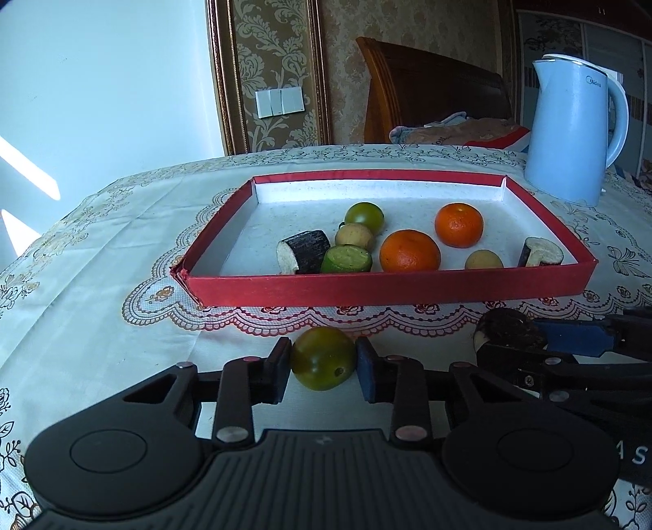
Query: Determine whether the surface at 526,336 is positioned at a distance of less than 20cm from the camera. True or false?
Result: True.
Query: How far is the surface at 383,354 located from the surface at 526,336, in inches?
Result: About 3.2in.
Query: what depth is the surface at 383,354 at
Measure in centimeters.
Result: Maybe 17.0cm.
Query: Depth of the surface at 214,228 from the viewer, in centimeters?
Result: Roughly 25.9cm.
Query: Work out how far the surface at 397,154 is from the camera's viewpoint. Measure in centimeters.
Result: About 53.6cm.
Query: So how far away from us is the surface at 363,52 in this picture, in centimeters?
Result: 100.2cm.
